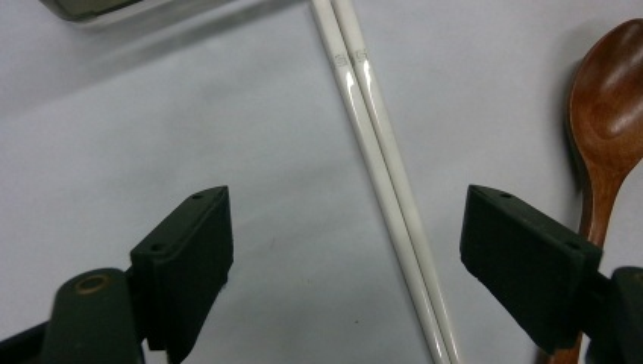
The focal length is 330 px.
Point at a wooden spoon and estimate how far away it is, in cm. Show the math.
Pixel: (605, 99)
Endpoints: (605, 35), (605, 234)
Size in the image = 234 - 35 = 199 px
Actual size ≈ 8.3 cm
Distance = focal length × actual size / size in the image = 330 × 8.3 / 199 = 13.8 cm
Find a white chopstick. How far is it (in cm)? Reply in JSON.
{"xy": [326, 21], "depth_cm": 14.3}
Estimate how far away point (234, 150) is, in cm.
13.4
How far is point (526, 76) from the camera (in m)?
0.150
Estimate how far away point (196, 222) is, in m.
0.075
